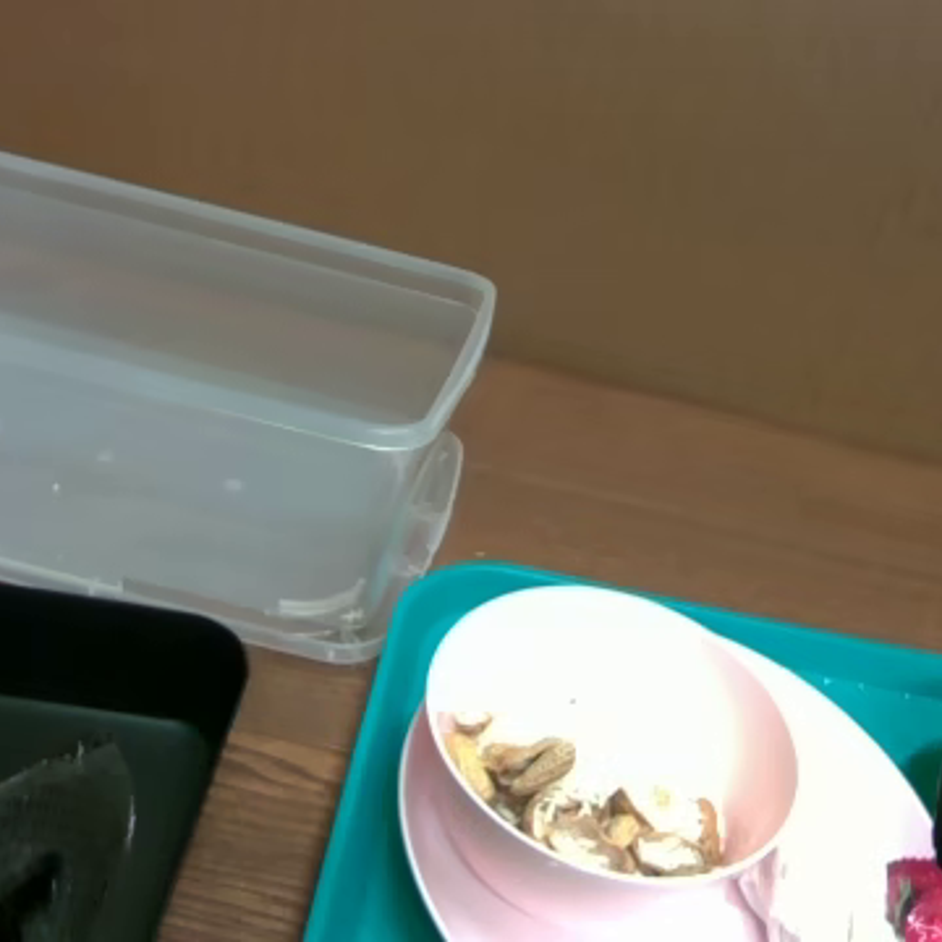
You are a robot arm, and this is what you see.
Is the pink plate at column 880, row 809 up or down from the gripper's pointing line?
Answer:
down
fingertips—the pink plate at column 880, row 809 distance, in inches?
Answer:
10.3
